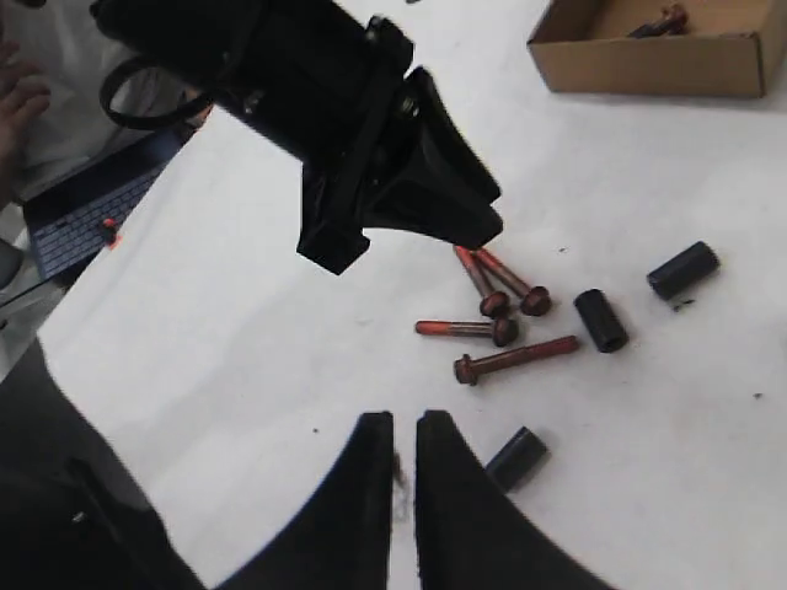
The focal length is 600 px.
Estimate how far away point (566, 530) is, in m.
0.31
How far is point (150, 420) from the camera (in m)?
0.52
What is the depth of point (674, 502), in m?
0.29
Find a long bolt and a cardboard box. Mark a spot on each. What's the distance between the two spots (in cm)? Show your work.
Long bolt: pixel (469, 369), depth ≈ 37.0 cm
Cardboard box: pixel (731, 52), depth ≈ 35.3 cm
Difference across the image ≈ 23.9 cm
Depth difference = 37.0 - 35.3 = 1.7 cm
Total distance = √(difference across the image² + depth difference²) = √(23.9² + 1.7²) = 24.0 cm
